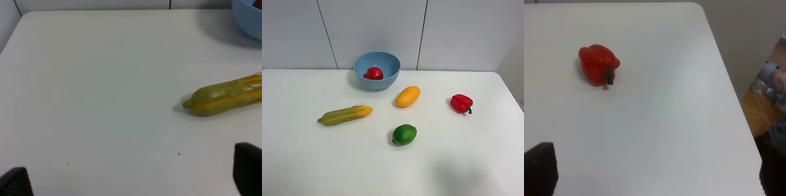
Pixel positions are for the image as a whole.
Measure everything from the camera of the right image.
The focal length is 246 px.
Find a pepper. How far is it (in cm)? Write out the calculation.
Position in the image: (598, 64)
Endpoints: (590, 82), (603, 46)
Size in pixels = √((603 - 590)² + (82 - 46)²) = 38 px
Real size ≈ 6.5 cm
Distance = focal length · real size / size in pixels = 246 · 6.5 / 38 = 42.1 cm
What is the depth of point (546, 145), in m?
0.109
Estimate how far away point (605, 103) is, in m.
0.409
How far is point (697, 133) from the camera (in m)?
0.377
